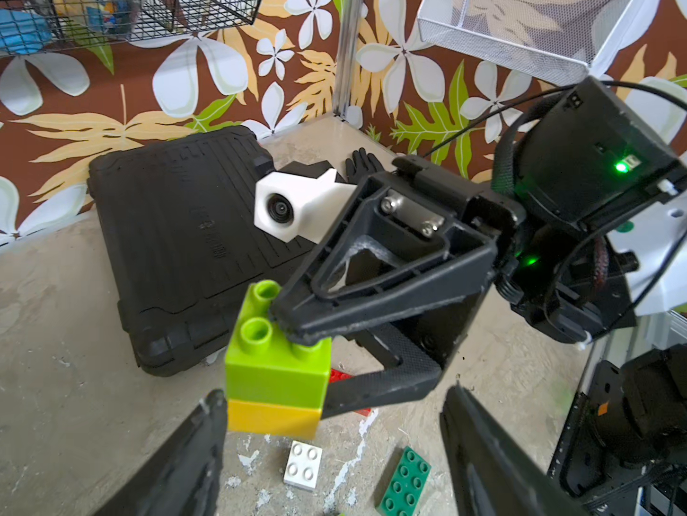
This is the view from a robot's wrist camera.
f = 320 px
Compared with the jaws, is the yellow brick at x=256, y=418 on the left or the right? left
